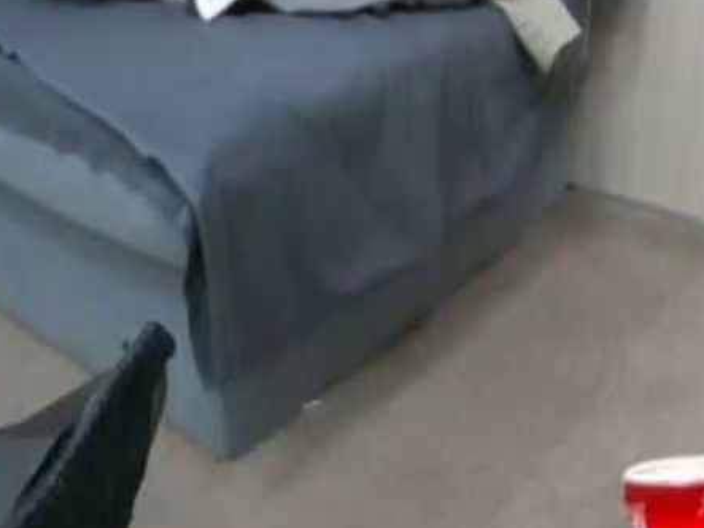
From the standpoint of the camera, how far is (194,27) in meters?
0.943

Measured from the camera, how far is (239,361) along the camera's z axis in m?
0.725

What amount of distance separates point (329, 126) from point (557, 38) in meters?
0.383

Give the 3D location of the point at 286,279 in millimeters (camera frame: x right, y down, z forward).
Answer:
(-58, 13, 748)

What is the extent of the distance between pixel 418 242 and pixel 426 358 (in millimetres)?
127

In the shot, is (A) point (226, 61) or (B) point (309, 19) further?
(B) point (309, 19)

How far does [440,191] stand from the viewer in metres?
0.909

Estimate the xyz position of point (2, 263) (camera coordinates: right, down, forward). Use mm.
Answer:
(-442, 4, 1064)

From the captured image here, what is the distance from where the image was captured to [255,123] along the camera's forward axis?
723 millimetres

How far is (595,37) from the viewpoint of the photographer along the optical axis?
1.237 meters

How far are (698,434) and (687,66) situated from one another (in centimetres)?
51.9

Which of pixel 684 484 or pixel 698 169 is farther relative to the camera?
pixel 698 169

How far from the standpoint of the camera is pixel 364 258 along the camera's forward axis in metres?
0.827

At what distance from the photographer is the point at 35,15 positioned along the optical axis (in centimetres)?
99.8

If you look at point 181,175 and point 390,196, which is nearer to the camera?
point 181,175

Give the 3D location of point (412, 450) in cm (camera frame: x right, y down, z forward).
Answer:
(6.6, 15.0, 82.0)

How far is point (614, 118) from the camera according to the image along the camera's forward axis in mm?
1249

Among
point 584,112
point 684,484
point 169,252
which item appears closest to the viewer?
point 684,484

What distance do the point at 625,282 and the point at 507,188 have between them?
0.212 m

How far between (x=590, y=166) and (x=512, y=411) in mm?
550

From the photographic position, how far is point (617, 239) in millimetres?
1176

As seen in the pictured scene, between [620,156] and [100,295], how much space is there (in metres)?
0.814

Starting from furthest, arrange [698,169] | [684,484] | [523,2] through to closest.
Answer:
[698,169] → [523,2] → [684,484]
